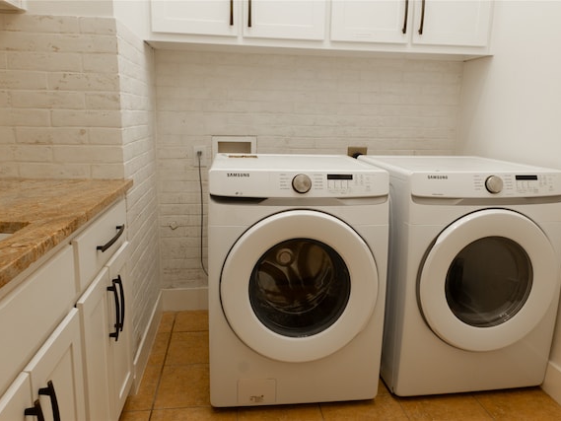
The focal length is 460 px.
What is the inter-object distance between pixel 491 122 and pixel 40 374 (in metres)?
2.19

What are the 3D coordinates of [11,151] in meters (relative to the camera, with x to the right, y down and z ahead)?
(-0.96, -0.21, 1.66)

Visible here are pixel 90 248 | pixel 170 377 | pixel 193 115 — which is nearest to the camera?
pixel 90 248

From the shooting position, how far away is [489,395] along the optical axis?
1880mm

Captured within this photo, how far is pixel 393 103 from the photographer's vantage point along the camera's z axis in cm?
257

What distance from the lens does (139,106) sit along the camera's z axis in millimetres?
1984

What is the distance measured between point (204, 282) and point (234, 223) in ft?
3.83

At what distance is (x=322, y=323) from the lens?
170 cm

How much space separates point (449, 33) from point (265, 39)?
0.89 metres

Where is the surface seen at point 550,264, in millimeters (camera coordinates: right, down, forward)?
(1016, 204, 1715)

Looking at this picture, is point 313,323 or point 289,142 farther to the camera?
point 289,142

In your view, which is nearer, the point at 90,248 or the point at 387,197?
the point at 90,248

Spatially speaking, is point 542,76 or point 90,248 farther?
point 542,76

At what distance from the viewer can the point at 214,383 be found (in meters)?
1.73

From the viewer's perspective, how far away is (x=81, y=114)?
5.47ft

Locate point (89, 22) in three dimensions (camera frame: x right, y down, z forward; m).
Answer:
(-0.66, -0.65, 1.60)

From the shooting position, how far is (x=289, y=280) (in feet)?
5.67

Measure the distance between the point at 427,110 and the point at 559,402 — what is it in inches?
61.9

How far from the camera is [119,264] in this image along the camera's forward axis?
5.22 ft

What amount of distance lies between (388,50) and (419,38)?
0.15 m

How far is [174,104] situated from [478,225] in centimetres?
160

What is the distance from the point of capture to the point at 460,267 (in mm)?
1786

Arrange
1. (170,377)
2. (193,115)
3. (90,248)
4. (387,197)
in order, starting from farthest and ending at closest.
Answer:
(193,115), (170,377), (387,197), (90,248)
